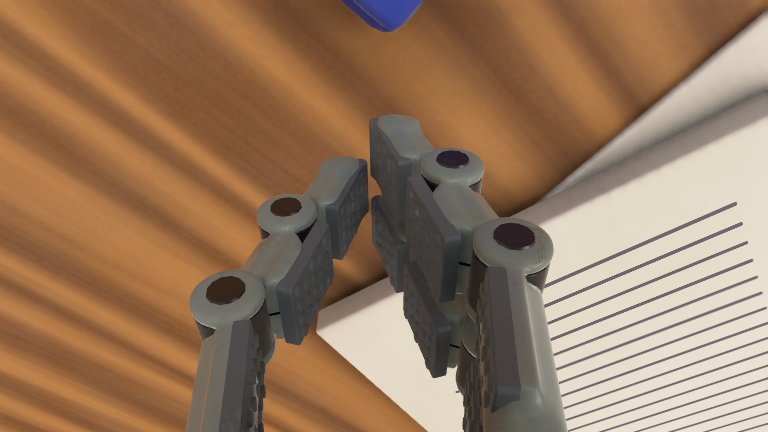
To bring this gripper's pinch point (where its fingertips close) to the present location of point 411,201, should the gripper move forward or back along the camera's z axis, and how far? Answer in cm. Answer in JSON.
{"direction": "back", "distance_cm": 3.5}

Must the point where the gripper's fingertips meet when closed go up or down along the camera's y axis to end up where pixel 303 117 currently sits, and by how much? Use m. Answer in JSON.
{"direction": "up", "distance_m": 0.035}

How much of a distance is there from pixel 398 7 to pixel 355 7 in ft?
0.052

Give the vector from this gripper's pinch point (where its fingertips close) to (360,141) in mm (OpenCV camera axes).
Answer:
(-6, -26, 66)

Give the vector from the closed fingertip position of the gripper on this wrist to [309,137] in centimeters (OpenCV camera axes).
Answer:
(-2.7, -2.7, 6.4)

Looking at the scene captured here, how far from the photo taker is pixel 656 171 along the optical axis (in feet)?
0.654

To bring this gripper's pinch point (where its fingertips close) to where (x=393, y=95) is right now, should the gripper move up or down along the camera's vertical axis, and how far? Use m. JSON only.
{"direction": "up", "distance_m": 0.042}

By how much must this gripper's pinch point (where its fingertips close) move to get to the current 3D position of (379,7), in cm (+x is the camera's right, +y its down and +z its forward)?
(0.3, -4.9, -1.4)

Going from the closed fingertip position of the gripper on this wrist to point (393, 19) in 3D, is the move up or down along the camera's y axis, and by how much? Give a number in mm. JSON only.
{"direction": "up", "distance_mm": 47}

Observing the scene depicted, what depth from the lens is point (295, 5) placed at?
0.585 feet

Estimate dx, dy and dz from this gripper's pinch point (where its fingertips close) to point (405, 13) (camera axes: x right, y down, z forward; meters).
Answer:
(0.010, -0.048, -0.012)

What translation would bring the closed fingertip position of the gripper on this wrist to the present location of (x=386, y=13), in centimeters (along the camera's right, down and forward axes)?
(0.5, -4.8, -1.3)

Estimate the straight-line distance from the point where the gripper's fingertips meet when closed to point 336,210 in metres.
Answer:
0.022

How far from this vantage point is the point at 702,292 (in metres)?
0.240

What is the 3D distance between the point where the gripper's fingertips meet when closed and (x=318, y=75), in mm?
72

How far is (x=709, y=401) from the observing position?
295mm

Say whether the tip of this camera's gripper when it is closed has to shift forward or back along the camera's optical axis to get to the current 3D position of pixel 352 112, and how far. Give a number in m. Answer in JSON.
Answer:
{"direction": "forward", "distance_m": 0.058}

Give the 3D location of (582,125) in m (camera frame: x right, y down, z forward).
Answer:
(0.083, -0.038, 0.208)
